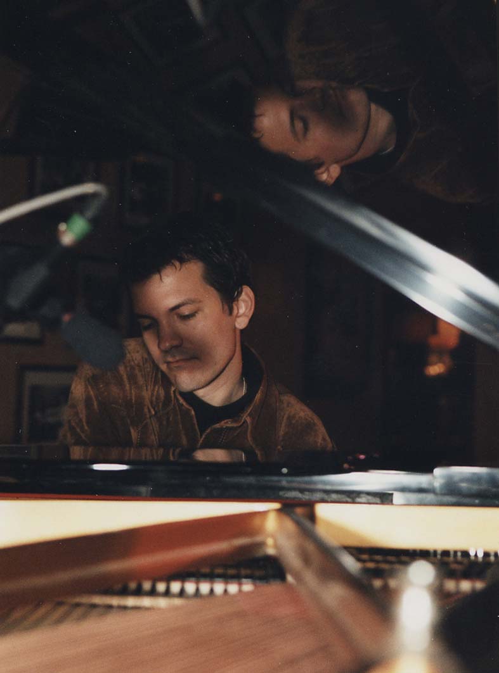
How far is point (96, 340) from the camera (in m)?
1.255
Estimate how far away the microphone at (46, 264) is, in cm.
125.2
